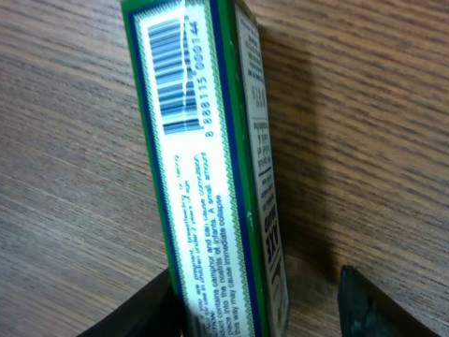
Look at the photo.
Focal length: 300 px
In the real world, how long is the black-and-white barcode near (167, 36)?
Around 2.3cm long.

